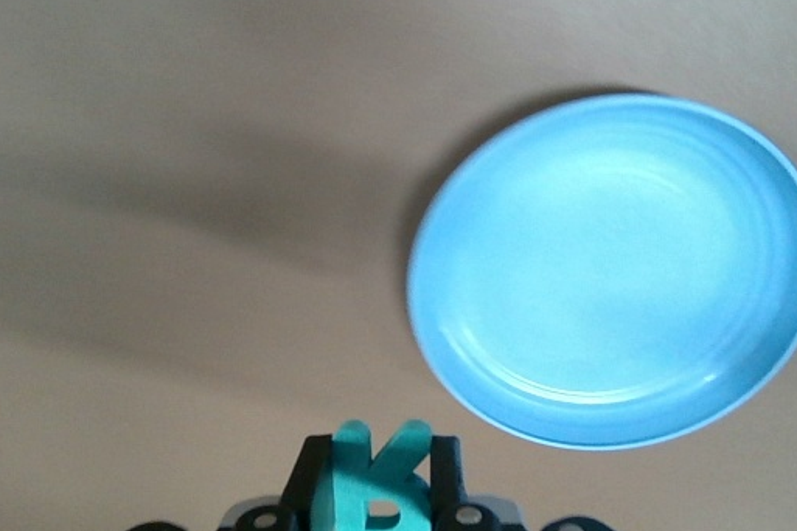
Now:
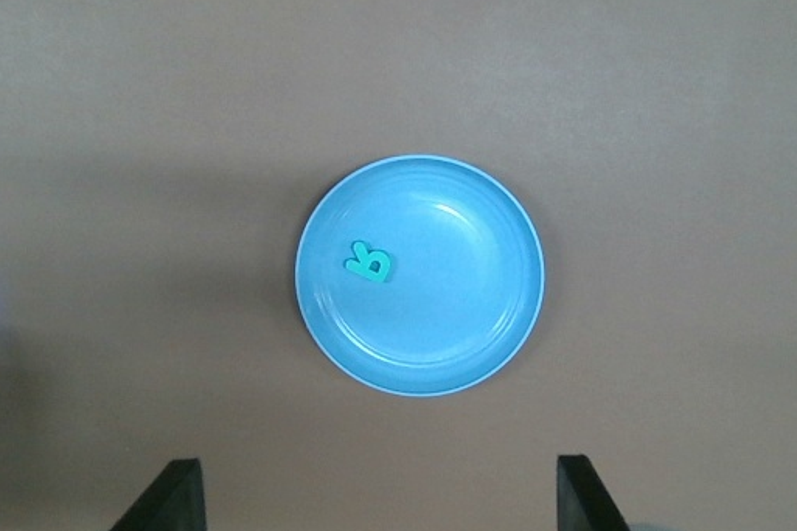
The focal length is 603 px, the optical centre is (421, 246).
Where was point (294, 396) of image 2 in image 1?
[369, 401]
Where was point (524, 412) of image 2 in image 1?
[684, 468]
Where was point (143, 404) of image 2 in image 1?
[151, 376]
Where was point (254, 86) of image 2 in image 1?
out of view
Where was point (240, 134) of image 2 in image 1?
out of view
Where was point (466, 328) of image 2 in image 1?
[648, 361]
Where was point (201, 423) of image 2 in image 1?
[231, 411]
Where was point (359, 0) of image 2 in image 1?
out of view
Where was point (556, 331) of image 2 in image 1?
[772, 382]
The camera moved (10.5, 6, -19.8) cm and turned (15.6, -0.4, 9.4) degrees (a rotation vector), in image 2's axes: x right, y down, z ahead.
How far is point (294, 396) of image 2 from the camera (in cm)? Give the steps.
In image 1: (369, 401)
Lens distortion: small
Corrected for the turn = (369, 401) rotated by (-15.6, 0.4, -9.4) degrees = (411, 601)
Disparity in y = 601 - 396 = 205 px
Pixels from centre = 601 - 246 = 355 px
Depth = (focal length * move down - pixels from centre * move ahead) / disparity = (603 * 6 - 355 * (-19.8)) / 205 = (3618 - (-7029)) / 205 = 10647 / 205 = 51.9 cm
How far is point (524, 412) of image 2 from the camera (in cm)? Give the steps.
In image 1: (684, 468)
Lens distortion: small
Corrected for the turn = (684, 468) rotated by (-15.6, 0.4, -9.4) degrees = (780, 624)
Disparity in x = 780 - 524 = 256 px
Pixels from centre = 780 - 421 = 359 px
Depth = (focal length * move right - pixels from centre * move ahead) / disparity = (603 * 10.5 - 359 * (-19.8)) / 256 = (6331.5 - (-7108.2)) / 256 = 13439.7 / 256 = 52.5 cm
